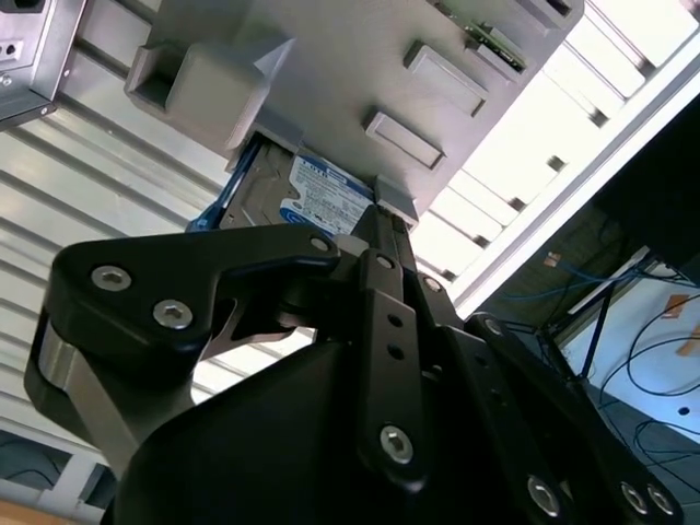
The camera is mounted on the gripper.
Input: Give me the range from the camera to pixel [114, 104]. I need it in mm. Leave out the unit.
Output: 290
Input: Work out how much farther pixel [547, 269] lies from the camera than pixel [181, 184] does. I need it in mm. Leave out the unit.
Output: 1035
Input: Find the real distance, not the image one, between pixel [283, 316] and pixel [141, 311]. I need it in mm. Leave out the unit.
Output: 45
Input: Which one's further back, pixel [283, 316] or pixel [317, 141]?
Output: pixel [317, 141]
Input: Please report the distance between the lens and pixel [326, 136]. I need it in mm. Leave out the unit.
Output: 298
Input: Does pixel [141, 311] sit beyond the 31 millimeters mark from the camera?
Output: yes
Input: Distance from pixel [326, 136] to pixel [114, 104]? I need it in mm. Leave out the unit.
Output: 145
Input: how far is pixel [547, 269] from pixel [181, 184] in real life
I need it in mm. Leave out the unit.
Output: 1281
